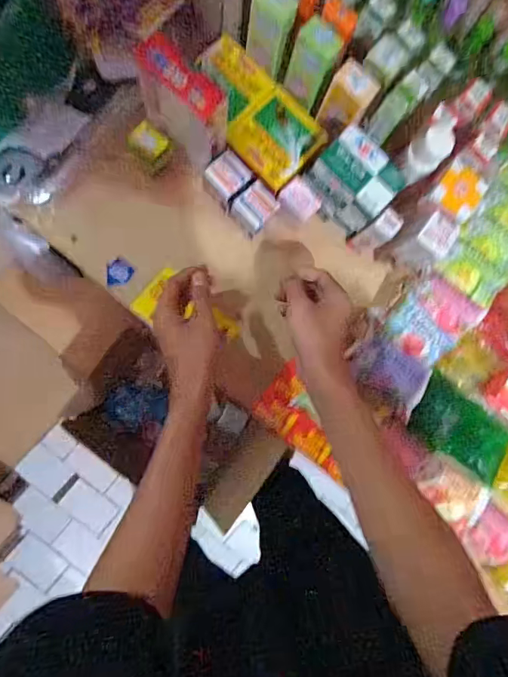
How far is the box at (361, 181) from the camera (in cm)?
51.3
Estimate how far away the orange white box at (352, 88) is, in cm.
51.0
